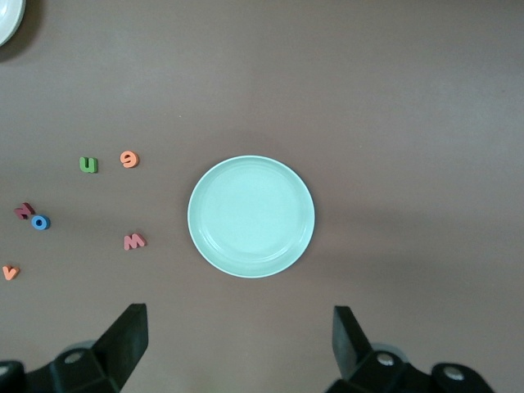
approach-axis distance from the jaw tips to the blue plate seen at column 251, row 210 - 351 millimeters.
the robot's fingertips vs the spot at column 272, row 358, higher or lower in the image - Higher.
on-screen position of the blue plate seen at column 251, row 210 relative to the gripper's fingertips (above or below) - Above.
